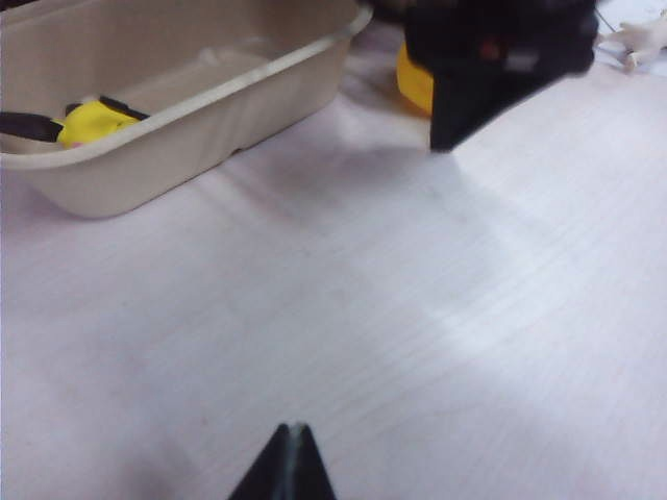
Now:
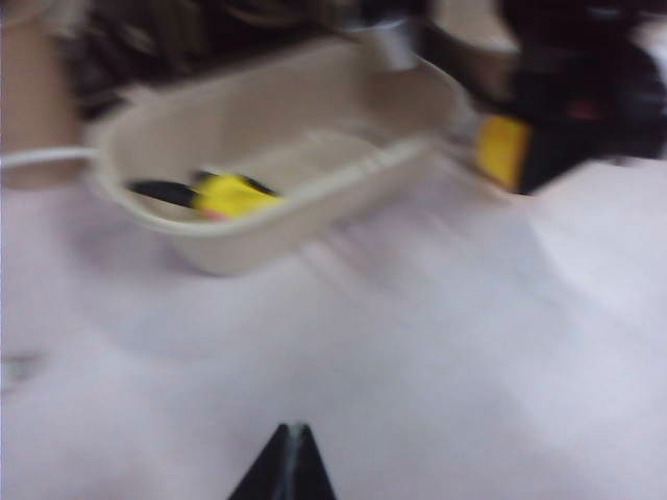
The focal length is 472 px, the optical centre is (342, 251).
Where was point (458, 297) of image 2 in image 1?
[367, 222]
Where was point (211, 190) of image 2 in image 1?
[72, 118]
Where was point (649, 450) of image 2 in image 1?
[564, 363]
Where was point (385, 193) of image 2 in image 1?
[286, 114]
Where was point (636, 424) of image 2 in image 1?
[550, 337]
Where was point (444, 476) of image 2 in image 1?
[346, 410]
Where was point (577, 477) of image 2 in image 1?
[487, 397]
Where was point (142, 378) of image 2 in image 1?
[4, 339]
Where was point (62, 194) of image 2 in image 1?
out of view
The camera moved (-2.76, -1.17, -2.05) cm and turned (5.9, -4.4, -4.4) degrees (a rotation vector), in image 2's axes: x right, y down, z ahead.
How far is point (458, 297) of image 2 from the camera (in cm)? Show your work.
Match in image 1: (367, 222)
Lens distortion: small
Corrected for the turn = (367, 222) rotated by (-5.9, 4.4, 4.4) degrees = (404, 274)
Disparity in x = 404 - 458 = -54 px
Pixels from centre = 404 - 342 = 62 px
Depth = (focal length * move right - pixels from centre * move ahead) / disparity = (472 * (-2.76) - 62 * (-2.05)) / (-54) = (-1302.72 - (-127.1)) / (-54) = -1175.62 / (-54) = 21.8 cm
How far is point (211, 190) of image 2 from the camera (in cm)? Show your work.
Match in image 1: (72, 118)
Lens distortion: small
Corrected for the turn = (72, 118) rotated by (-5.9, 4.4, 4.4) degrees = (132, 156)
Disparity in x = 132 - 211 = -79 px
Pixels from centre = 132 - 342 = -210 px
Depth = (focal length * move right - pixels from centre * move ahead) / disparity = (472 * (-2.76) - (-210) * (-2.05)) / (-79) = (-1302.72 - 430.5) / (-79) = -1733.22 / (-79) = 21.9 cm
